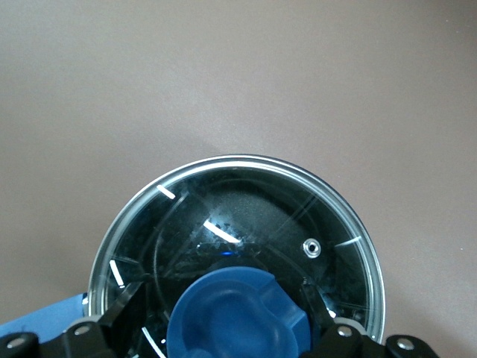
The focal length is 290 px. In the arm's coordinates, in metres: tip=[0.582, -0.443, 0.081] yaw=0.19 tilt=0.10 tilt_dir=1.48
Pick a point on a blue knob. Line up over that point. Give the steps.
Blue knob: at (236, 317)
Where the gripper would land: (222, 291)
Gap right in the image ≈ 0.008 m
Gap up in the image ≈ 0.004 m
Image right, in the arm's axes = (cos(yaw), sin(yaw)) = (cos(0.19), sin(0.19)) = (0.982, 0.189)
Image up, in the arm's axes = (-sin(yaw), cos(yaw)) = (-0.189, 0.982)
Move = gap right × image right + gap up × image up = 0.008 × (0.982, 0.189) + 0.004 × (-0.189, 0.982) = (0.007, 0.005) m
New position = tip + move = (0.582, -0.443) + (0.007, 0.005) = (0.589, -0.438) m
Distance to move = √(0.007² + 0.005²) = 0.009 m
Lined up before the move (within 0.02 m)? 0.009 < 0.02, so yes
